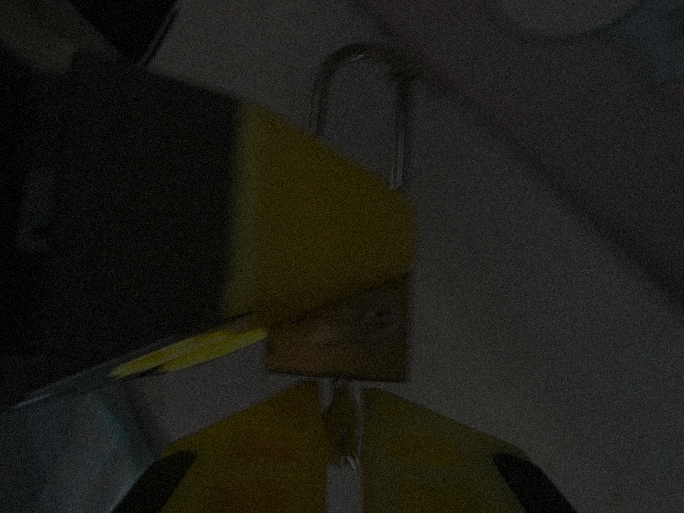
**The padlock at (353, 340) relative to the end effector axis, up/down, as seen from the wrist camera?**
20mm up.

